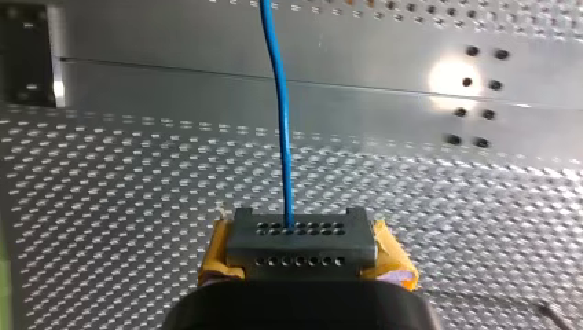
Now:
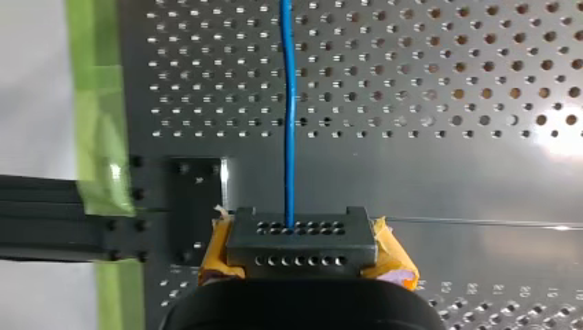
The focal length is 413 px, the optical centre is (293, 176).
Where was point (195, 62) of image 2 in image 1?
out of view
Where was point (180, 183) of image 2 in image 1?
[11, 27]
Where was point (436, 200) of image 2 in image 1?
[233, 56]
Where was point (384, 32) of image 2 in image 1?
out of view
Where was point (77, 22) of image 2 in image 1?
out of view
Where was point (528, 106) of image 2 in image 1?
out of view
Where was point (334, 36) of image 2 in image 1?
out of view
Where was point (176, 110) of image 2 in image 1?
out of view
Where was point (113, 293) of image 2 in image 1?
out of view
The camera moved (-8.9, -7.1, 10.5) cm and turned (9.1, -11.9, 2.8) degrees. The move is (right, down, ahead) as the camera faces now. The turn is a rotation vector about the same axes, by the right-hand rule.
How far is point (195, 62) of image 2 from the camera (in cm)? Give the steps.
Match in image 1: out of view, so can't triangulate
Depth ≈ 35.4 cm
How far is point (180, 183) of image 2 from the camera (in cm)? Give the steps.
Match in image 1: (11, 27)
Lens distortion: small
Corrected for the turn = (11, 27) rotated by (-9.1, 11.9, -2.8) degrees = (126, 119)
Shift in y = 119 - 183 = -64 px
Pixels from centre = 119 - 176 = -57 px
Depth = (focal length · move down - pixels from centre · move ahead) / shift = (413 · (-7.1) - (-57) · 10.5) / (-64) = (-2932.3 - (-598.5)) / (-64) = -2333.8 / (-64) = 36.5 cm
